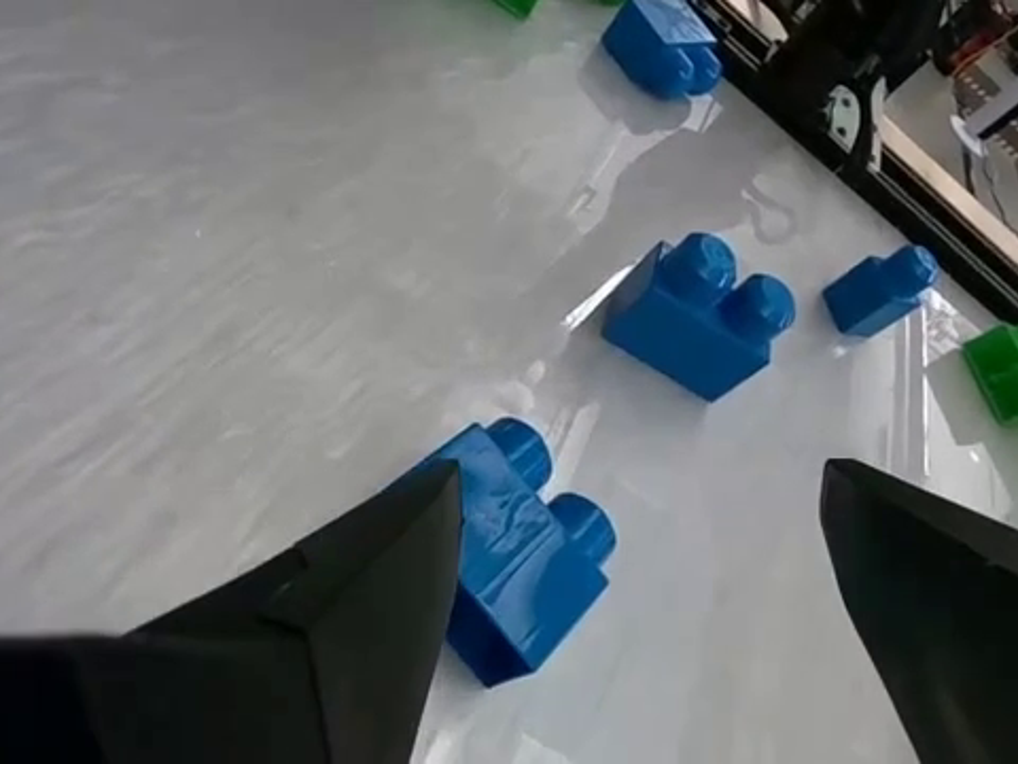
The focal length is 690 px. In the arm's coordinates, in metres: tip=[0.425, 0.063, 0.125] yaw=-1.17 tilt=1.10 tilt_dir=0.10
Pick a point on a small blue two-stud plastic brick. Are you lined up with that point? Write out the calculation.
Small blue two-stud plastic brick: pixel (537, 544)
Where the gripper would land if lowered vertically: (383, 674)
Offset right in the picture ≈ 0.029 m
Offset up in the picture ≈ 0.033 m
Picture right, in the arm's axes = (cos(yaw), sin(yaw)) = (cos(-1.17), sin(-1.17)) = (0.390, -0.921)
Picture up, in the arm's axes = (-sin(yaw), cos(yaw)) = (0.921, 0.390)
Move = offset right × picture right + offset up × picture up = 0.029 × (0.390, -0.921) + 0.033 × (0.921, 0.390) = (0.042, -0.014) m
New position = tip + move = (0.425, 0.063) + (0.042, -0.014) = (0.467, 0.049) m
Distance to move = √(0.042² + (-0.014)²) = 0.044 m
Lined up (within 0.02 m)? 0.044 ≥ 0.02, so no
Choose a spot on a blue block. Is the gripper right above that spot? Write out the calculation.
Blue block: pixel (696, 327)
Where the gripper would land if lowered vertically: (383, 674)
Offset right in the picture ≈ 0.093 m
Offset up in the picture ≈ 0.140 m
Picture right, in the arm's axes = (cos(yaw), sin(yaw)) = (cos(-1.17), sin(-1.17)) = (0.390, -0.921)
Picture up, in the arm's axes = (-sin(yaw), cos(yaw)) = (0.921, 0.390)
Move = offset right × picture right + offset up × picture up = 0.093 × (0.390, -0.921) + 0.140 × (0.921, 0.390) = (0.165, -0.031) m
New position = tip + move = (0.425, 0.063) + (0.165, -0.031) = (0.590, 0.032) m
Distance to move = √(0.165² + (-0.031)²) = 0.168 m
Lined up (within 0.02 m)? 0.168 ≥ 0.02, so no
